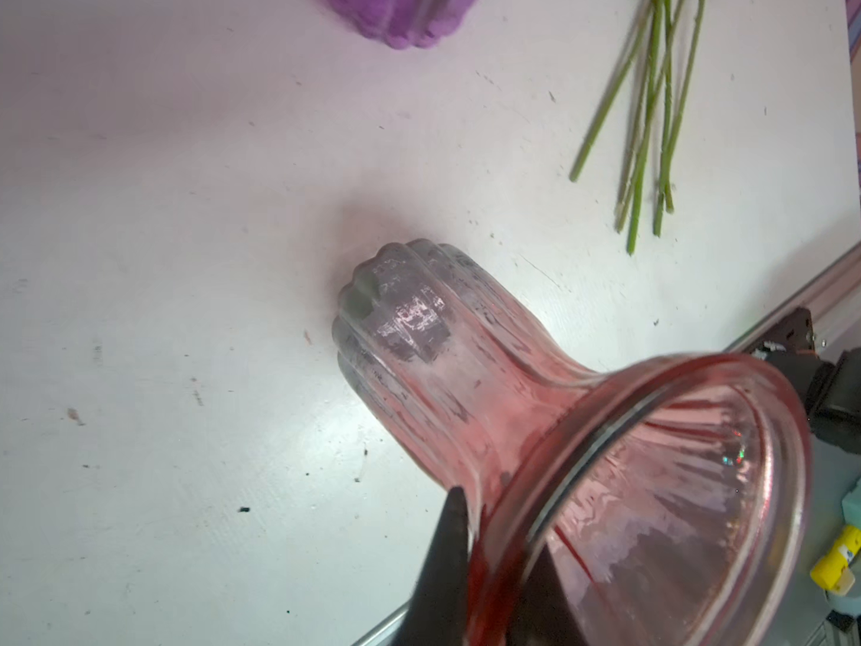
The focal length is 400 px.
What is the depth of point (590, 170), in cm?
33.6
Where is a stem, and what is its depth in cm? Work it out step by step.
Position in the image: (642, 22)
Edges: (571, 181), (649, 12)
Span in pixels = sqrt((649 - 571)^2 + (181 - 12)^2) = 186 px
Actual span: about 15.3 cm
Depth = focal length * actual span / span in pixels = 400 * 15.3 / 186 = 32.9 cm
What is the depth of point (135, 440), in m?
0.229
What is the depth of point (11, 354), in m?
0.203
